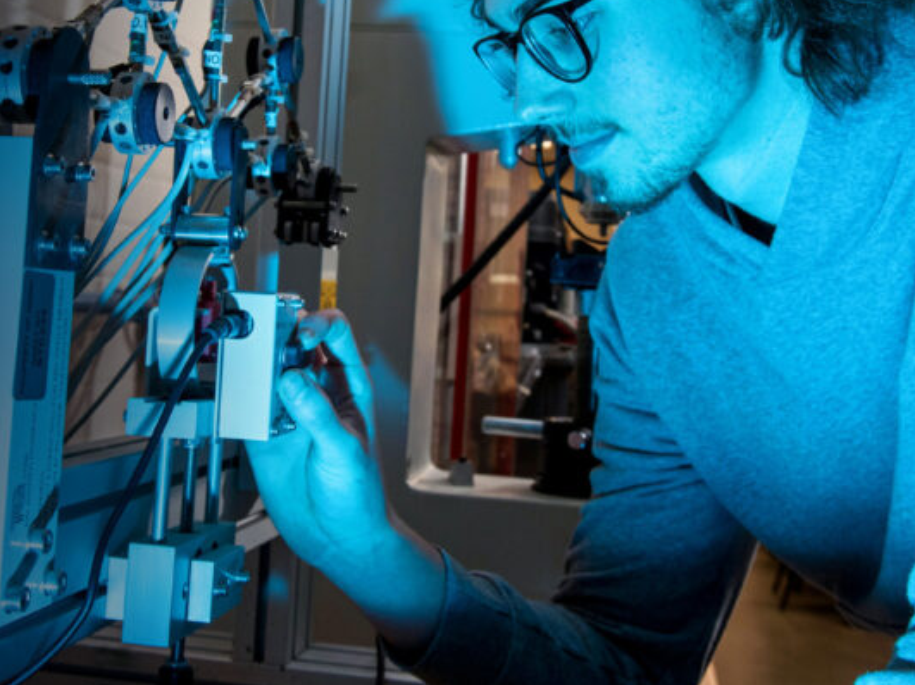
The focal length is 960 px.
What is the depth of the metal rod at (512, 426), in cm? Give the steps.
Opposite edges: (480, 425), (544, 430)
True size ≈ 9.9 cm
Size in pixels = √((544 - 480)² + (430 - 425)²) = 64 px
Depth = focal length · true size / size in pixels = 960 · 9.9 / 64 = 148.5 cm
